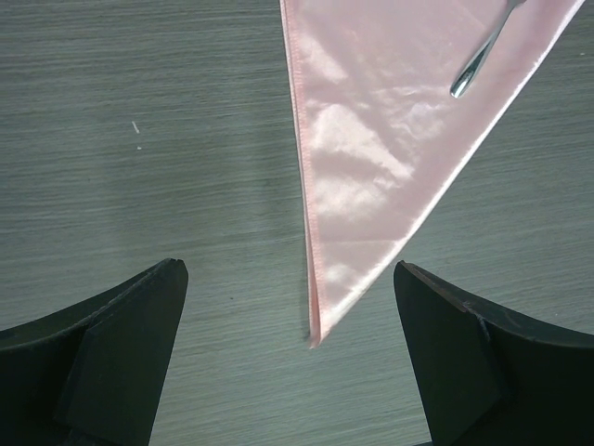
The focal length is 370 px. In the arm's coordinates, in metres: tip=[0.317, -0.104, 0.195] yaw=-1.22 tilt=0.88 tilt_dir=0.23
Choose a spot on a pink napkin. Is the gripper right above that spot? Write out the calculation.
Pink napkin: pixel (386, 139)
Spot straight below the gripper: (264, 244)
Error right in the picture ~ 0.114 m
Error up in the picture ~ 0.097 m
Picture right, in the arm's axes = (cos(yaw), sin(yaw)) = (cos(-1.22), sin(-1.22)) = (0.344, -0.939)
Picture up, in the arm's axes = (-sin(yaw), cos(yaw)) = (0.939, 0.344)
Move = error right * picture right + error up * picture up = 0.114 * (0.344, -0.939) + 0.097 * (0.939, 0.344) = (0.130, -0.074) m
Target = tip + move = (0.317, -0.104) + (0.130, -0.074) = (0.447, -0.178) m
Distance to move = sqrt(0.130**2 + (-0.074)**2) = 0.150 m
Lined up (within 0.02 m)? 0.150 >= 0.02, so no
